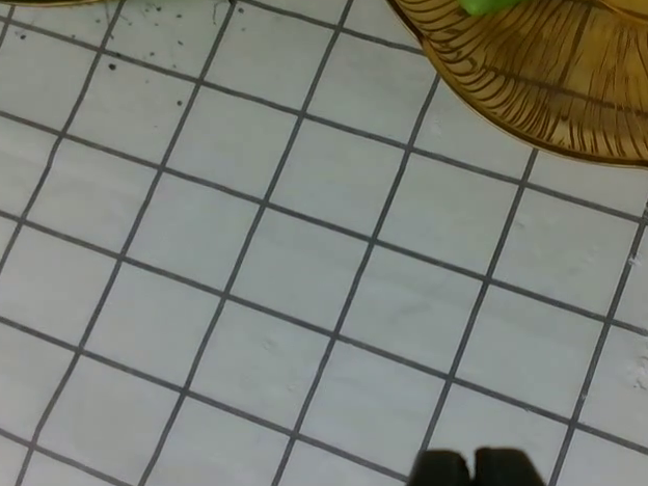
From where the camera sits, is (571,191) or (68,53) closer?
(571,191)

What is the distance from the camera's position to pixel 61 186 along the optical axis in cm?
41.7

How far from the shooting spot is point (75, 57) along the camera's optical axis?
43.3 cm

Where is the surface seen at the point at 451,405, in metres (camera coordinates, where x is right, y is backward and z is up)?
(0.048, -0.349, -0.061)

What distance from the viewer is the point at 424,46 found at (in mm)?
352

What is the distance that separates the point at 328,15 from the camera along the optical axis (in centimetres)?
40.8

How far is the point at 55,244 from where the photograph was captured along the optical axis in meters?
0.41

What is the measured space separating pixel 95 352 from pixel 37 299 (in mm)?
35

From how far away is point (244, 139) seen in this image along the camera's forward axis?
0.40 metres

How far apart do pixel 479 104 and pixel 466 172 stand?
0.04 metres

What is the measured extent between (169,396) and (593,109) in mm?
201

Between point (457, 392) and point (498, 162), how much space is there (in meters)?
0.09

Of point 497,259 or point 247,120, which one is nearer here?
point 497,259

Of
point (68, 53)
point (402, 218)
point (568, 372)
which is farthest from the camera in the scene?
point (68, 53)

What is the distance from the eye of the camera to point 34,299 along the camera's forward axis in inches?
15.96

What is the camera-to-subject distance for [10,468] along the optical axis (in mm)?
388

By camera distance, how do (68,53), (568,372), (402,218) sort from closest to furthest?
(568,372)
(402,218)
(68,53)

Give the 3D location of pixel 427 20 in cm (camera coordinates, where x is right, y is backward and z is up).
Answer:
(4.0, -37.0, 8.7)

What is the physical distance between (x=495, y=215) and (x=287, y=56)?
115mm

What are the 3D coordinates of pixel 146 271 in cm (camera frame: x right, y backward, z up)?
(-7.1, -39.6, -1.2)

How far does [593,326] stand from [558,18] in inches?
5.04

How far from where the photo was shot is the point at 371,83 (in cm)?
39.4

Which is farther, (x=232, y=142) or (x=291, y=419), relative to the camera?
(x=232, y=142)
